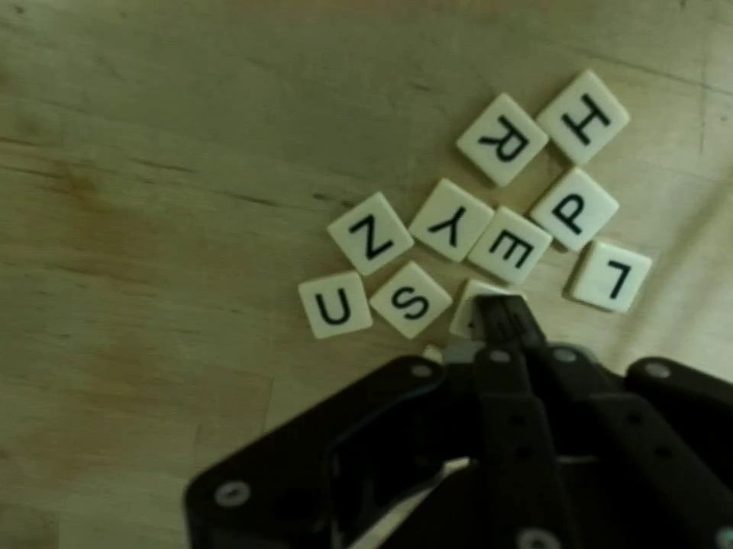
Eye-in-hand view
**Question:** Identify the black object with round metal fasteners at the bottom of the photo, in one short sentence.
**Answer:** It is the robot's or hand-held gripper.

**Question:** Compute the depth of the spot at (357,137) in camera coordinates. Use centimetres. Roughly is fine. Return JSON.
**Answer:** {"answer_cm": 16}

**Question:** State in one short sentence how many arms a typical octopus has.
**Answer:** A typical octopus has eight arms.

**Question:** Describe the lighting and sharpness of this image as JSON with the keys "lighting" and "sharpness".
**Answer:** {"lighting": "dim", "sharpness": "slightly soft"}

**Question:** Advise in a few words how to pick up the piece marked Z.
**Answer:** Grip gently by opposite edges.

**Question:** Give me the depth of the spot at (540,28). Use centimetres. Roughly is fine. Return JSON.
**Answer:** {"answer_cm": 15}

